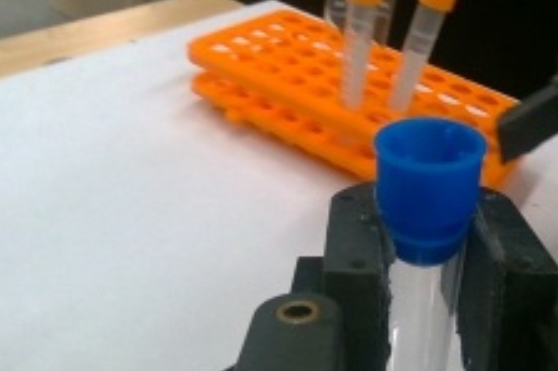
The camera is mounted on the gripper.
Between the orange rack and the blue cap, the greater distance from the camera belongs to the orange rack.
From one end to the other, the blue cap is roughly 2.7cm.
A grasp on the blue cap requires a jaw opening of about 1.7cm.
